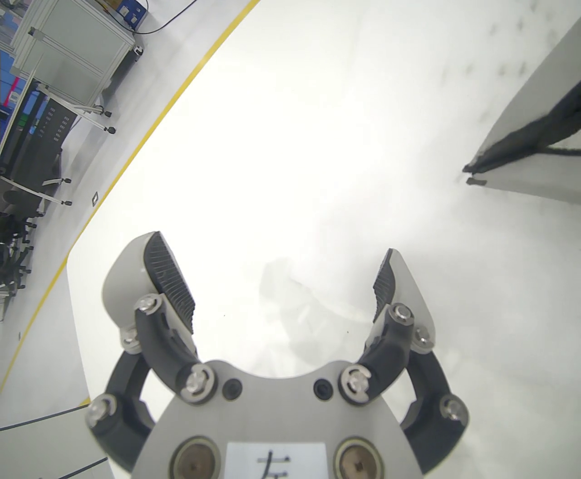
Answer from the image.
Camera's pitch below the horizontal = 64 degrees
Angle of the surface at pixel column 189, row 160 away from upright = 90 degrees
